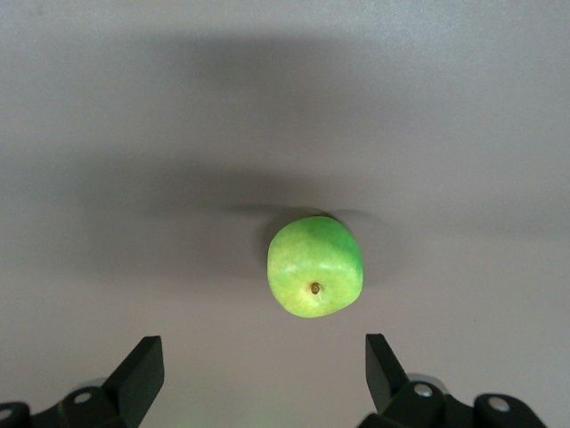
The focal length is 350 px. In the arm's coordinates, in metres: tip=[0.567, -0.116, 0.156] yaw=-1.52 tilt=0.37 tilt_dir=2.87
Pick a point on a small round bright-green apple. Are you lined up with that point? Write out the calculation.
Small round bright-green apple: pixel (313, 256)
Where the gripper would land: (294, 202)
Error right in the image ≈ 0.019 m
Error up in the image ≈ -0.017 m
Image right, in the arm's axes = (cos(yaw), sin(yaw)) = (cos(-1.52), sin(-1.52)) = (0.051, -0.999)
Image up, in the arm's axes = (-sin(yaw), cos(yaw)) = (0.999, 0.051)
Move = error right × image right + error up × image up = 0.019 × (0.051, -0.999) + (-0.017) × (0.999, 0.051) = (-0.016, -0.020) m
New position = tip + move = (0.567, -0.116) + (-0.016, -0.020) = (0.551, -0.136) m
Distance to move = √((-0.016)² + (-0.020)²) = 0.026 m
Lined up (within 0.02 m)? 0.026 ≥ 0.02, so no
